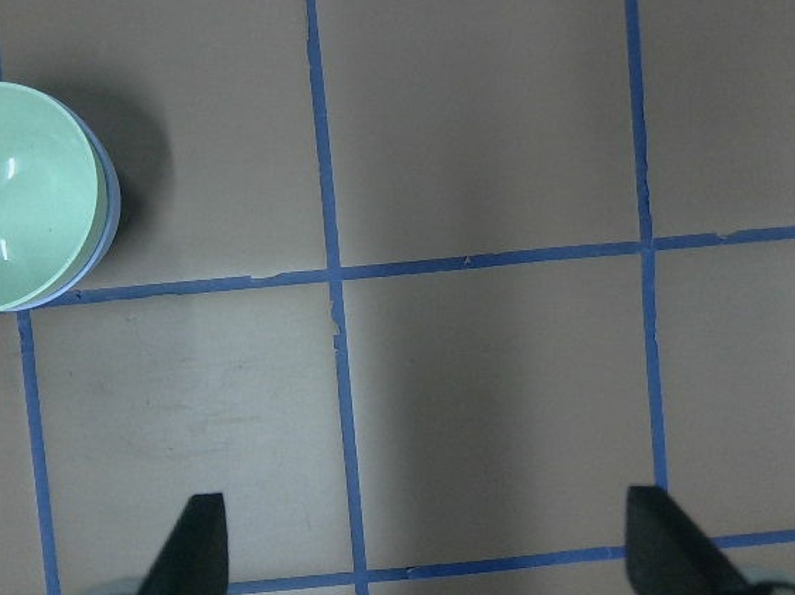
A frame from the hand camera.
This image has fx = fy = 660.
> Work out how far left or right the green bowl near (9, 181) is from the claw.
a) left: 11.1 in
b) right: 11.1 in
a)
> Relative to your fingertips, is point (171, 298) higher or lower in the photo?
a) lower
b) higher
b)
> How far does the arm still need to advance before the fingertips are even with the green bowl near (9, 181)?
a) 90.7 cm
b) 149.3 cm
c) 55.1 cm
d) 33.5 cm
d)
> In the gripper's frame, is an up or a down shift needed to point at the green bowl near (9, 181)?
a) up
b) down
a)
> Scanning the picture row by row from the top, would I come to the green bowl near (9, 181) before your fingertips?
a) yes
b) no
a)
